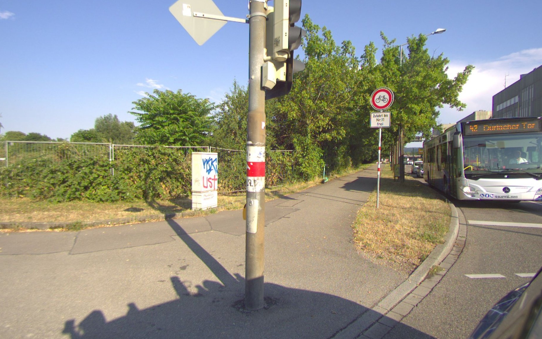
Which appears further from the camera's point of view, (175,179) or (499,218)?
(175,179)

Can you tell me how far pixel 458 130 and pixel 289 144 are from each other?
1173 cm

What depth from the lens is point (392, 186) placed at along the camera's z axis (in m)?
15.8

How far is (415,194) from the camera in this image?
12.0 meters

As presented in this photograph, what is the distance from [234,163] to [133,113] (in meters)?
4.63

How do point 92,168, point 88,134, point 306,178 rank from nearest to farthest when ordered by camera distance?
point 92,168 < point 306,178 < point 88,134

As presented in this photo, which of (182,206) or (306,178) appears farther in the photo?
(306,178)

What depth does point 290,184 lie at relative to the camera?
14409 millimetres

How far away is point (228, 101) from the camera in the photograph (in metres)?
13.1

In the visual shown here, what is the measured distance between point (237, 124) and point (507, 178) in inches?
404

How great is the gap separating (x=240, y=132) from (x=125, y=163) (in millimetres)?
5645

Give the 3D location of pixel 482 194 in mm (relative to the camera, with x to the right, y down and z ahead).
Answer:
(6967, 806, 9849)

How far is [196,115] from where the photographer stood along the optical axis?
13179mm

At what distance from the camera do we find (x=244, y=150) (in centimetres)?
1362

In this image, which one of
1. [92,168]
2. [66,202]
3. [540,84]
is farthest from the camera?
[540,84]

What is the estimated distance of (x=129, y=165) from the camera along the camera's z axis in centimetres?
996

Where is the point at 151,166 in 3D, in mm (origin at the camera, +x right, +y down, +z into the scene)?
(-4347, -108, 10567)

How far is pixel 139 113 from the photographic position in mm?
12088

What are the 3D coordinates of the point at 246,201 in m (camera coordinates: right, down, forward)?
(-0.77, 0.95, 9.19)

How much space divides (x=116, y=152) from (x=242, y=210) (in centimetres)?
562

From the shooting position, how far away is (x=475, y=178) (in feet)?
32.7

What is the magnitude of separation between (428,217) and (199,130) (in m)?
9.08

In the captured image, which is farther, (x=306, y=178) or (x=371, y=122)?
(x=306, y=178)
